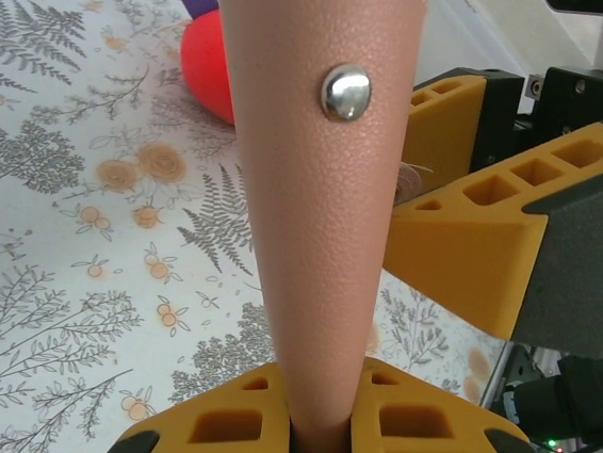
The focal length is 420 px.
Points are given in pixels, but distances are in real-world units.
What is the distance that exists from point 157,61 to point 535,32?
575 millimetres

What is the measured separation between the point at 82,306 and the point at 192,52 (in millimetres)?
224

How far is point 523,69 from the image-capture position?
2.200 ft

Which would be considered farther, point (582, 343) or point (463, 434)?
point (582, 343)

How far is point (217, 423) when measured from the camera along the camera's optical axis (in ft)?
0.237

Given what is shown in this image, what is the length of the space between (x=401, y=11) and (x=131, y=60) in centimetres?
40.2

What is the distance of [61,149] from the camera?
0.307 meters

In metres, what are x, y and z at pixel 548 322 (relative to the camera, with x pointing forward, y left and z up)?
(0.102, -0.061, -0.024)

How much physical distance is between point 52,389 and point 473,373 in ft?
1.358

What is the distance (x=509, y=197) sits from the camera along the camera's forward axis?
0.095 meters

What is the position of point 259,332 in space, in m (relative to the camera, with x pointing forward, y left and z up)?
(0.331, 0.033, -0.083)

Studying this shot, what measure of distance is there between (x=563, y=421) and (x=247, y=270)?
0.350 metres

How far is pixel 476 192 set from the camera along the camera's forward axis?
0.105m

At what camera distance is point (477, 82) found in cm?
15.1

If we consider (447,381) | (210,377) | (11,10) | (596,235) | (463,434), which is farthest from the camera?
(447,381)

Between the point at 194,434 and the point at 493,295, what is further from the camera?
the point at 493,295

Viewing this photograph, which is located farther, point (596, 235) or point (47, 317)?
point (47, 317)

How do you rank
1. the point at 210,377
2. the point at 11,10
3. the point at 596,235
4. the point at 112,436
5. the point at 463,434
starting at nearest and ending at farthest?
the point at 463,434 < the point at 596,235 < the point at 112,436 < the point at 210,377 < the point at 11,10

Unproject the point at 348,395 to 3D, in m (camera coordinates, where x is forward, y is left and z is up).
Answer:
(0.064, -0.007, -0.026)

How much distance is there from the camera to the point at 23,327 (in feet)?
0.792

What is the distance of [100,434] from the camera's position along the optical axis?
0.238 meters

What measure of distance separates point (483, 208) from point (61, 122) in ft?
1.056

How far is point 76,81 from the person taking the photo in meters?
0.342
